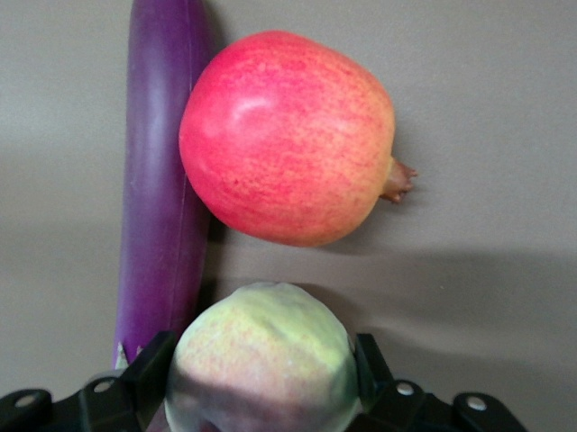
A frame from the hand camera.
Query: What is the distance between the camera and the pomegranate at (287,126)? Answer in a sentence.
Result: The pomegranate at (287,126) sits 9.8 centimetres from the camera.
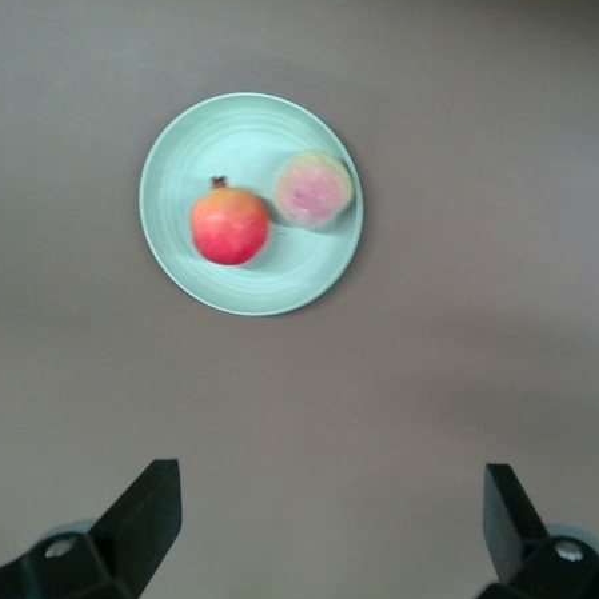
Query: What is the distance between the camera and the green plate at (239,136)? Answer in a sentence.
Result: The green plate at (239,136) sits 53.6 centimetres from the camera.
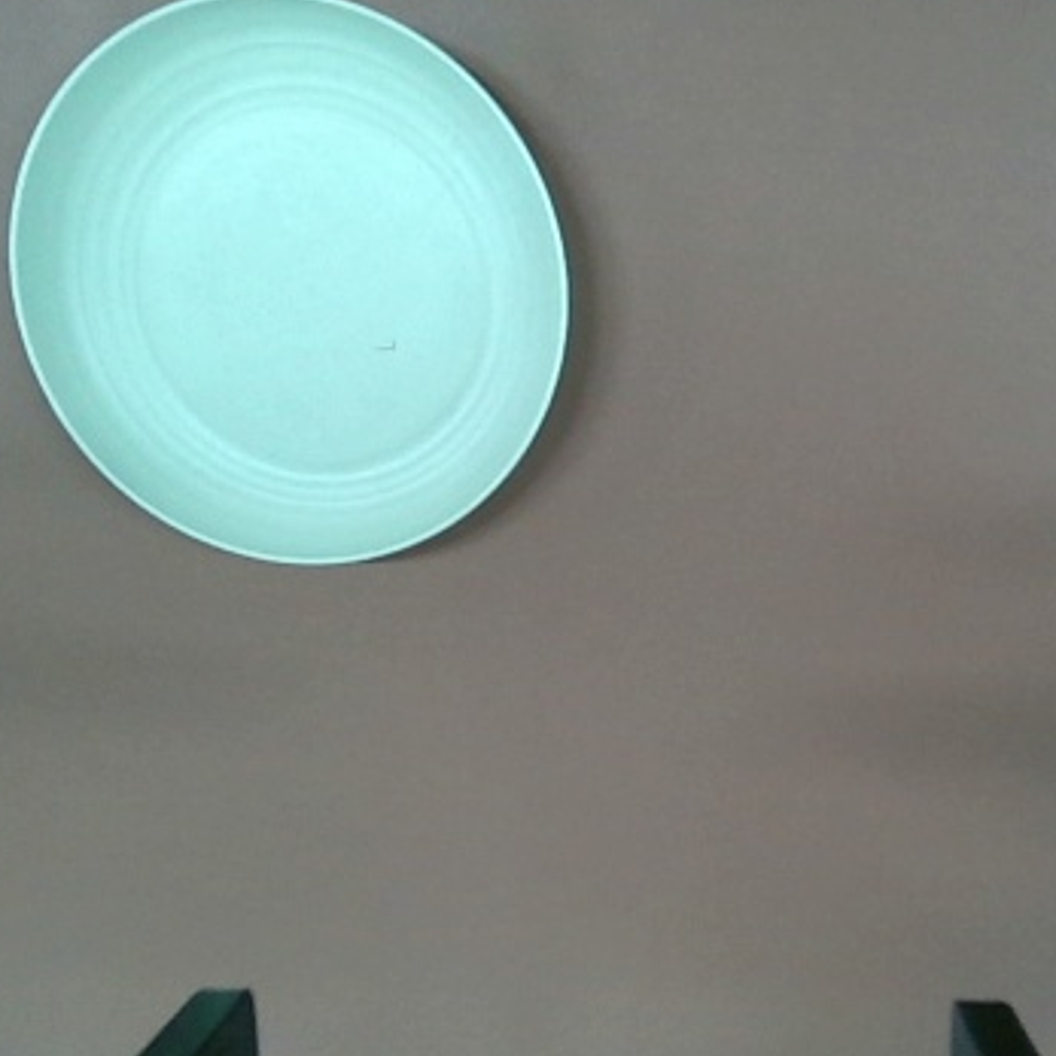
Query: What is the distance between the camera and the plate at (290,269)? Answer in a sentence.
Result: The plate at (290,269) sits 48.9 centimetres from the camera.
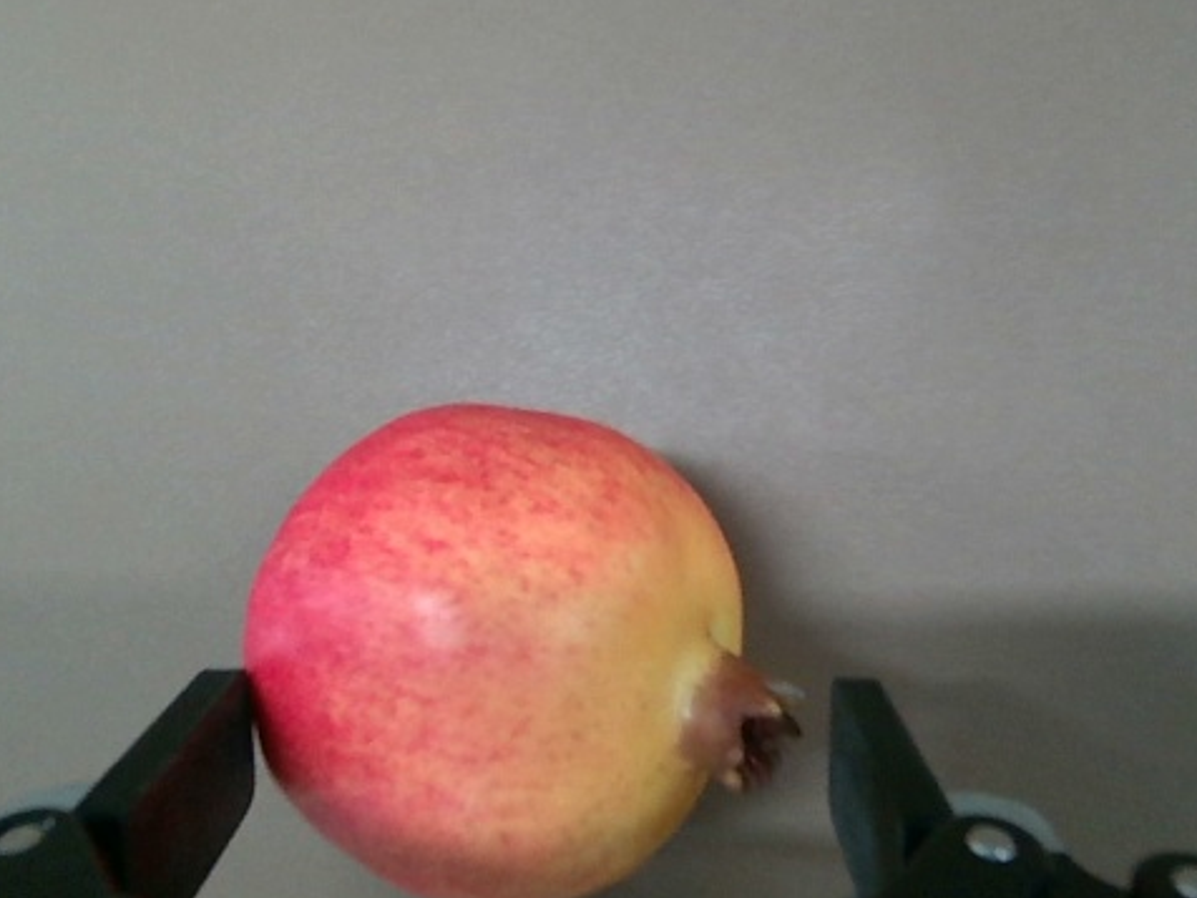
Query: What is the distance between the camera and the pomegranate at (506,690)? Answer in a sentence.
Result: The pomegranate at (506,690) sits 12.8 centimetres from the camera.
